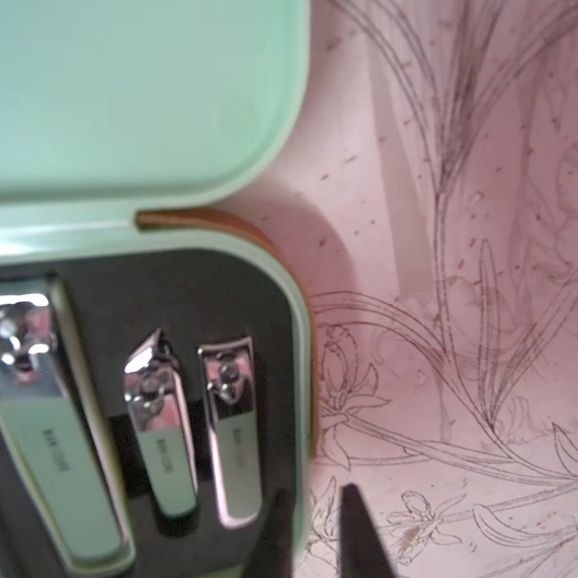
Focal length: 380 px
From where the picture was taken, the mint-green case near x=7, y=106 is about 0.058m away.
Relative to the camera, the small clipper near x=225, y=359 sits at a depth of 0.089m.
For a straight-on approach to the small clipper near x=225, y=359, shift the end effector 0.022m to the left and 0.035m up.
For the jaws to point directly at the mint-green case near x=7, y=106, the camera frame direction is up.
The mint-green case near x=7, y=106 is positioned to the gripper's left.
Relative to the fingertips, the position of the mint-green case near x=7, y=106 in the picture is higher.
